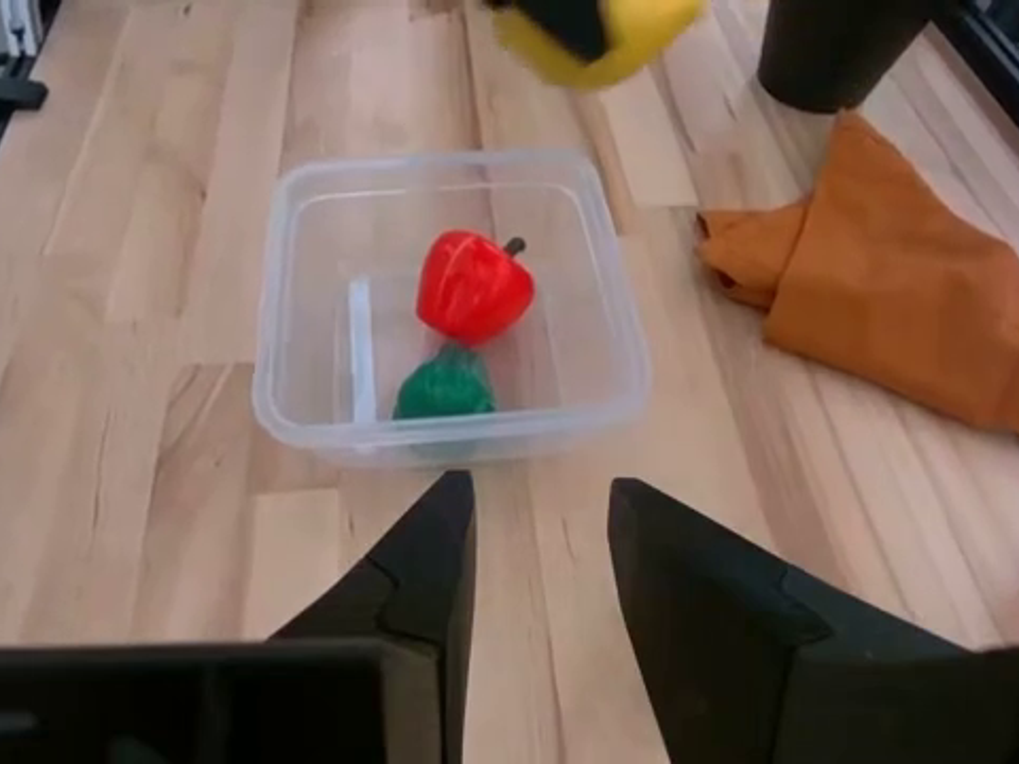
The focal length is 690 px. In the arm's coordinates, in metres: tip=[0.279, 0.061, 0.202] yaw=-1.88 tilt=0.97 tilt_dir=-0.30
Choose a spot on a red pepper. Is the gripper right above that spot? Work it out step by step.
Red pepper: at (476, 293)
Spot straight below the gripper: (506, 730)
Error right in the picture ~ -0.011 m
Error up in the picture ~ 0.192 m
Picture right, in the arm's axes = (cos(yaw), sin(yaw)) = (cos(-1.88), sin(-1.88)) = (-0.304, -0.953)
Picture up, in the arm's axes = (-sin(yaw), cos(yaw)) = (0.953, -0.304)
Move = error right * picture right + error up * picture up = -0.011 * (-0.304, -0.953) + 0.192 * (0.953, -0.304) = (0.186, -0.048) m
New position = tip + move = (0.279, 0.061) + (0.186, -0.048) = (0.465, 0.013) m
Length of the move = sqrt(0.186**2 + (-0.048)**2) = 0.192 m
Lined up (within 0.02 m)? 0.192 >= 0.02, so no
